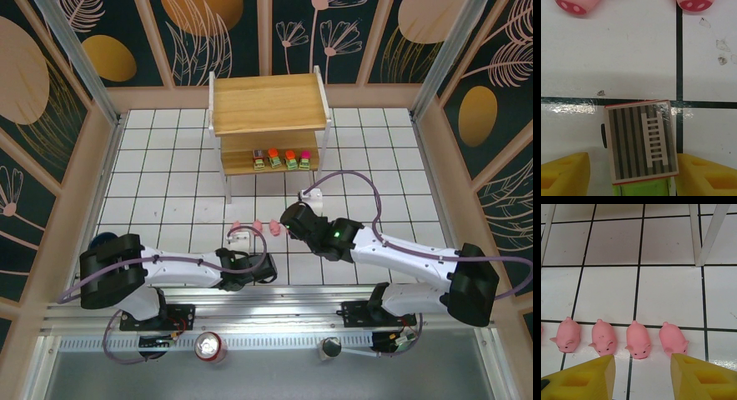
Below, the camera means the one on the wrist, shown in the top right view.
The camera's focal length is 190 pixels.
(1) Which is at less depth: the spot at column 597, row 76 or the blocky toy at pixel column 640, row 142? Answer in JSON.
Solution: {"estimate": "blocky toy at pixel column 640, row 142"}
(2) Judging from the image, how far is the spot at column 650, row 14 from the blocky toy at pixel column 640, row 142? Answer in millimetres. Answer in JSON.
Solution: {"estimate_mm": 80}
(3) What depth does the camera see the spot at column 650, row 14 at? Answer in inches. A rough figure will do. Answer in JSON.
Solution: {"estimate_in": 4}
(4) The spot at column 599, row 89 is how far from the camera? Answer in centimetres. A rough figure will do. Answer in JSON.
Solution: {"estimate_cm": 11}
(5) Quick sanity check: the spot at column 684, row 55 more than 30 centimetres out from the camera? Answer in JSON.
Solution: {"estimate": false}
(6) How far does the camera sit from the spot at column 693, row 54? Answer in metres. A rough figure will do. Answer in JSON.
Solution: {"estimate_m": 0.11}
